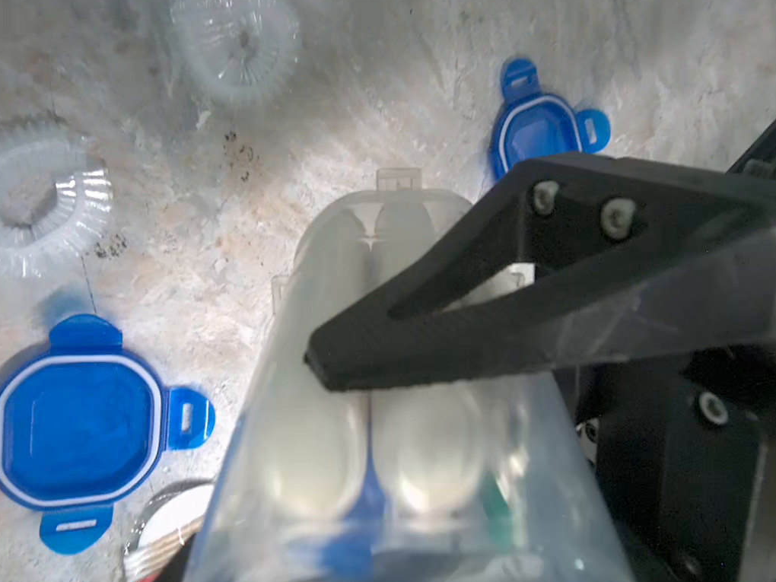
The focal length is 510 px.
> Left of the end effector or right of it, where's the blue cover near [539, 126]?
right
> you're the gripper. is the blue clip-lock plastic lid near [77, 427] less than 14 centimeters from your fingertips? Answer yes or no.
no
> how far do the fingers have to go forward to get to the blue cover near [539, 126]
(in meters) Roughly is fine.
0.33 meters
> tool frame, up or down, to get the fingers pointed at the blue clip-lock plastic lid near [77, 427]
down
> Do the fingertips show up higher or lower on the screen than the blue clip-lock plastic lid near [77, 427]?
lower
